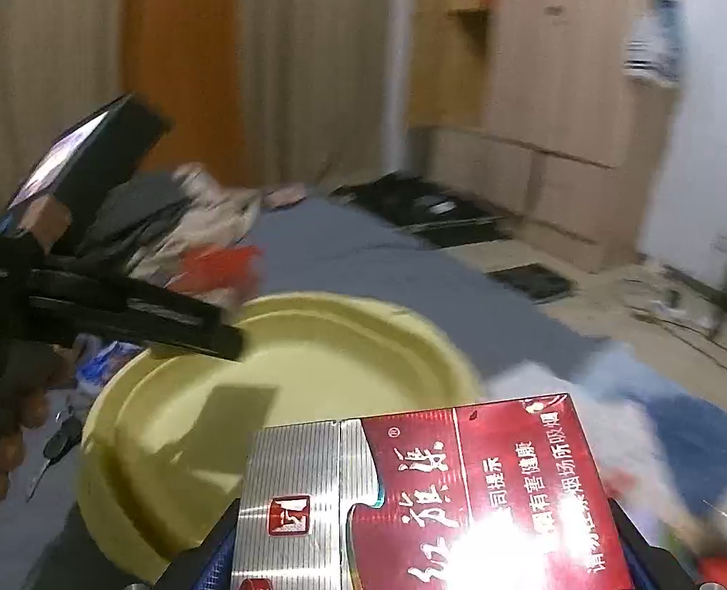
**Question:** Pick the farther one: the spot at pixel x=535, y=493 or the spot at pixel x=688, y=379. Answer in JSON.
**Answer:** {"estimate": "spot at pixel x=688, y=379"}

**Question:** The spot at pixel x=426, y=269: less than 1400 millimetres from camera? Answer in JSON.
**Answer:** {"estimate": true}

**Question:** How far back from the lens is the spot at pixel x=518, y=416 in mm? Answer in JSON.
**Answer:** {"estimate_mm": 104}

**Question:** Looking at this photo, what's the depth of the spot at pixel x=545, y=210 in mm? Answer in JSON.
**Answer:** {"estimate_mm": 1816}

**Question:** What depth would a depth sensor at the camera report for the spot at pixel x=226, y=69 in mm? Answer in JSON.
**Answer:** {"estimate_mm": 1623}

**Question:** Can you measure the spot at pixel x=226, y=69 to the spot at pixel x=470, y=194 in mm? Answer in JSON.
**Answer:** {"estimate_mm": 1304}

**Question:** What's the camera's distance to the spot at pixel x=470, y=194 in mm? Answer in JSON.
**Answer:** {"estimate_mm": 2150}

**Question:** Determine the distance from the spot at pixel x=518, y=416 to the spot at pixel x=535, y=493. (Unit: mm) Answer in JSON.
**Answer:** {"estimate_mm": 22}

